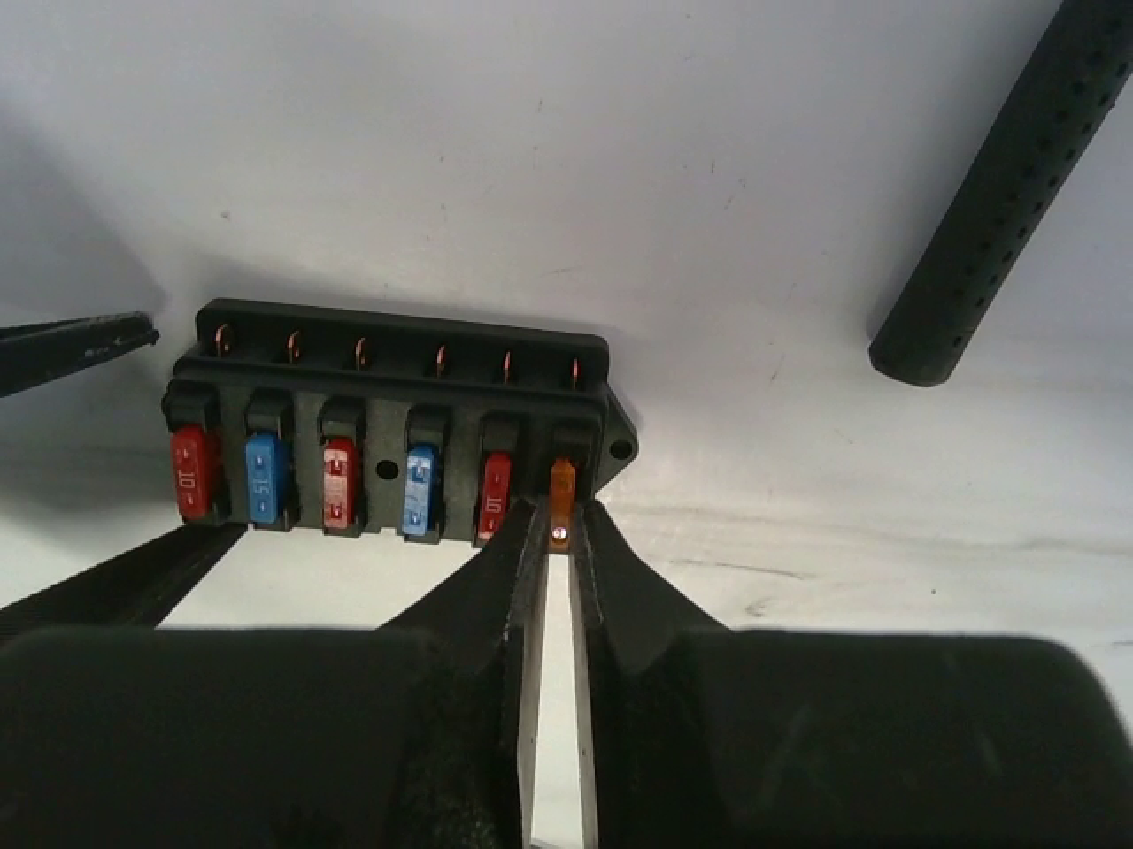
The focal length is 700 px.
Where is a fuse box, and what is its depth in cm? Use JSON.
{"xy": [351, 423], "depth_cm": 14.8}
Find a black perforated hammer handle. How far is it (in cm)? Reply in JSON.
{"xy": [1068, 87], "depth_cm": 13.3}
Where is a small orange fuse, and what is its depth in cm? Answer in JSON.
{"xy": [563, 469], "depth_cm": 15.3}
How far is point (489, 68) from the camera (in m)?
0.142
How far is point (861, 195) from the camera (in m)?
0.155
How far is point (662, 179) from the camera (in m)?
0.153
